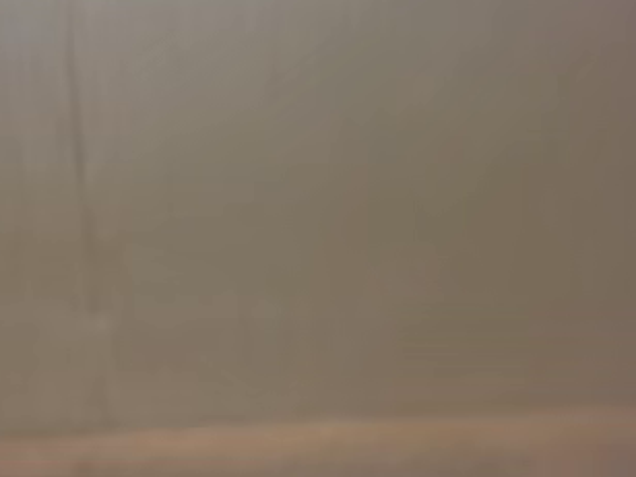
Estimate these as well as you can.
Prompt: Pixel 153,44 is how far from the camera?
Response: Around 58.6 cm.

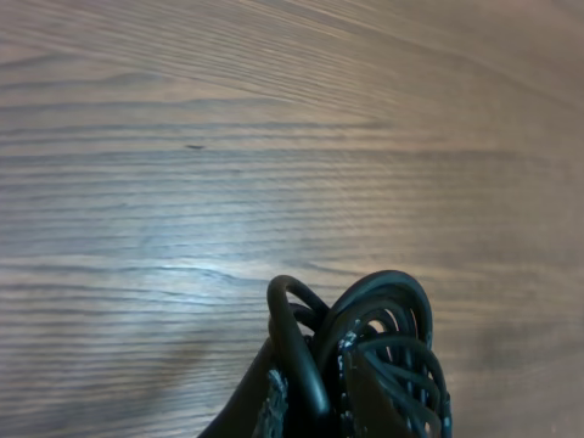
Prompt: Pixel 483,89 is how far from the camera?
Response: Around 40.5 cm.

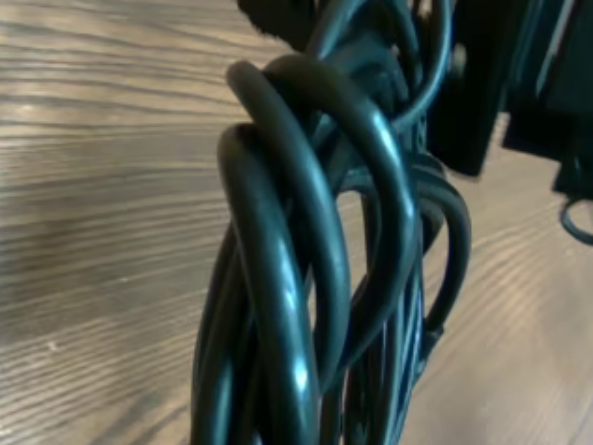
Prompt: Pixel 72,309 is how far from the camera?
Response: Around 22.0 cm.

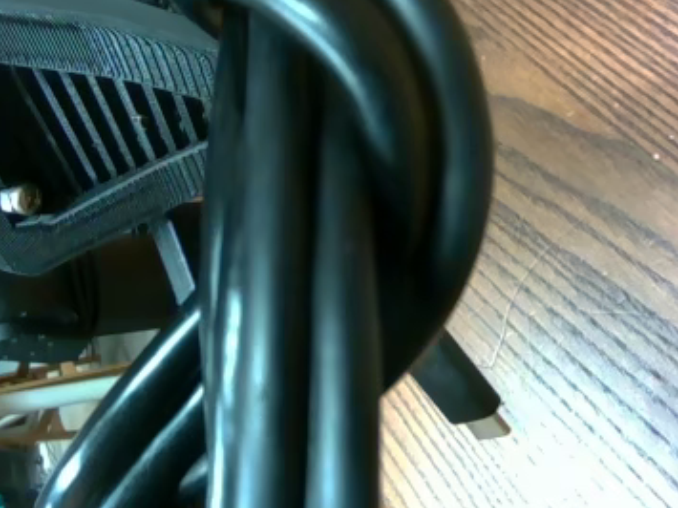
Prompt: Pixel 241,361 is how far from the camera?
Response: Around 6.2 cm.

